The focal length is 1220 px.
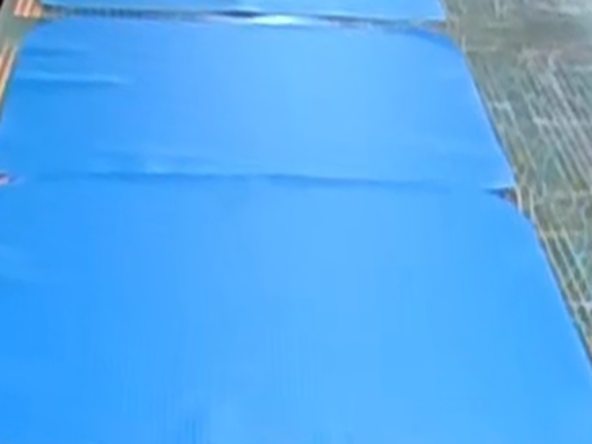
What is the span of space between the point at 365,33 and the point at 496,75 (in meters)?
0.168

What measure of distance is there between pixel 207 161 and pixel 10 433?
36.8cm

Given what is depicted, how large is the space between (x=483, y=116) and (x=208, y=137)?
0.846 feet

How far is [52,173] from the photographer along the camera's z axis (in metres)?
1.054

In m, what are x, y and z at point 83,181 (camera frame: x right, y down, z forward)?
(-0.179, -0.034, 1.030)

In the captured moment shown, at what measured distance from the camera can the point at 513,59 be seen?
1.254m

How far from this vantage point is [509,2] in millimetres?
1412

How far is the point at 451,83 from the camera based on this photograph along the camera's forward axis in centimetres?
122.3

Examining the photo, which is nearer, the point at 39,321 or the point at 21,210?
the point at 39,321

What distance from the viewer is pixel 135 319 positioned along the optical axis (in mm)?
862

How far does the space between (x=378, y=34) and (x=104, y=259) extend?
1.661ft

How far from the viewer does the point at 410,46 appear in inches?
50.63

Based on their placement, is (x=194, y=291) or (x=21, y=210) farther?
(x=21, y=210)

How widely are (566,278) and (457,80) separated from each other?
35.1cm

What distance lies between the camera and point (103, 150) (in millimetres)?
1077

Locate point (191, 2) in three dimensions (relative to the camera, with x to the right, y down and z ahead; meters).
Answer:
(-0.119, -0.247, 1.394)

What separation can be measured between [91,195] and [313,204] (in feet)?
0.606

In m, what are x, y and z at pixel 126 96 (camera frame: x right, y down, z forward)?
(-0.162, -0.119, 1.171)

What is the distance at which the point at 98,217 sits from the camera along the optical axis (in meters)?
0.980

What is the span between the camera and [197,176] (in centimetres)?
103.8
